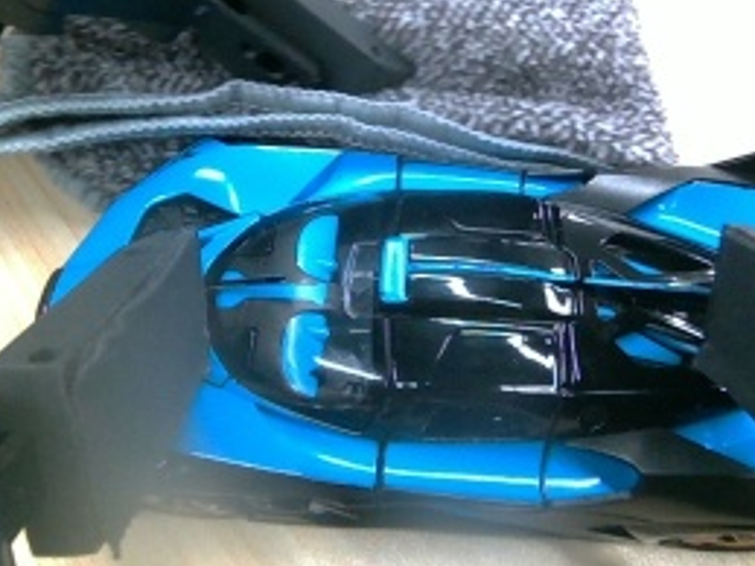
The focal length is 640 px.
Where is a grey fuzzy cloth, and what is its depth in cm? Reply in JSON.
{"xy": [497, 4], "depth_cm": 12.8}
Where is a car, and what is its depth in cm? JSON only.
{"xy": [456, 307], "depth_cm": 9.8}
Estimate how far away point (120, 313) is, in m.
0.067
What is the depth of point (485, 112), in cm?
12.7
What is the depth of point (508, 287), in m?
0.098
